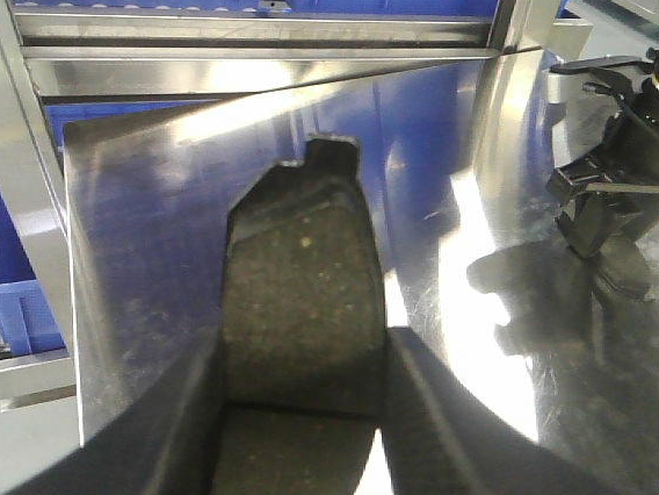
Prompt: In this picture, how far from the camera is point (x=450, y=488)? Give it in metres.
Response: About 0.072 metres.

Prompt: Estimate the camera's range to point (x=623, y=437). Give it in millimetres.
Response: Depth: 362 millimetres.

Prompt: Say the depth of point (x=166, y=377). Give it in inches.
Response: Its depth is about 3.8 inches.

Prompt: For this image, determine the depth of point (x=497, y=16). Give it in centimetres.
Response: Estimated at 73.6 centimetres.

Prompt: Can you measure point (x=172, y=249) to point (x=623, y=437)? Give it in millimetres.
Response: Just about 335 millimetres.

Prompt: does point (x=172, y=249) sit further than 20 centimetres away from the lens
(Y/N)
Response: Y

